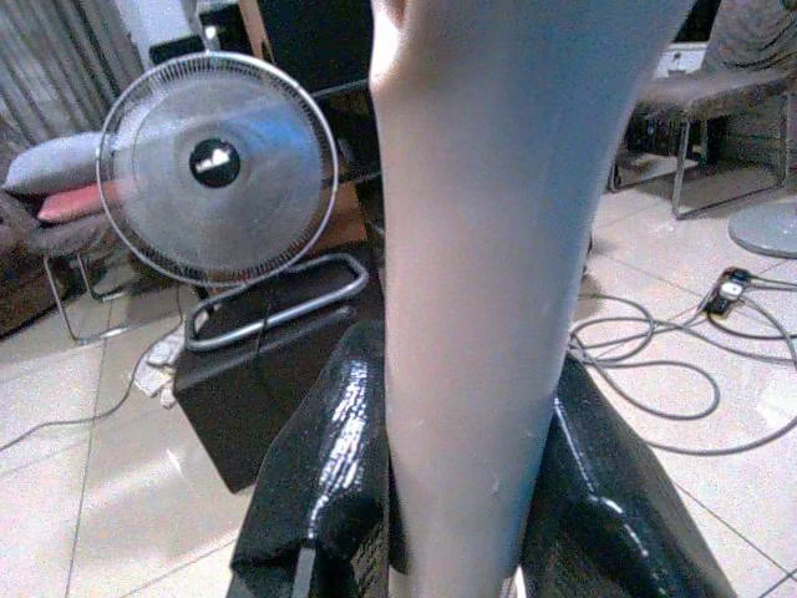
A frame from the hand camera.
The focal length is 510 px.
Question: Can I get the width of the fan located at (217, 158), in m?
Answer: 0.422 m

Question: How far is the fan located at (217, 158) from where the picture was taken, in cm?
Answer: 89.5 cm

